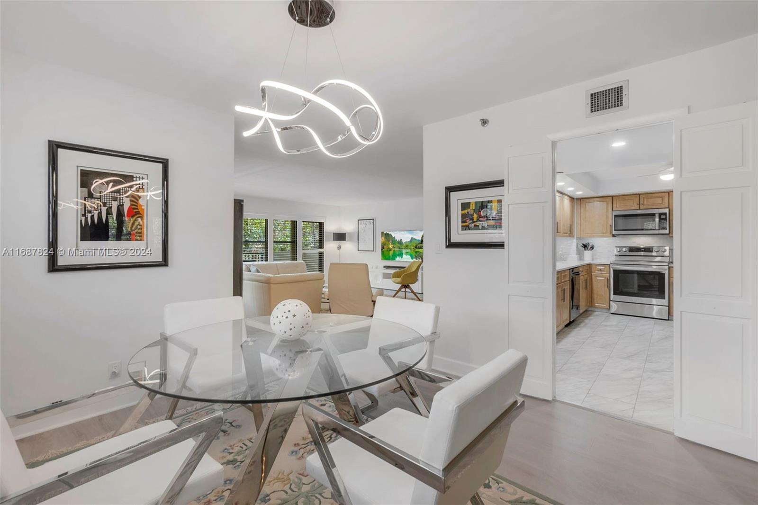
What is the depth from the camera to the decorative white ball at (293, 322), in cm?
181.3
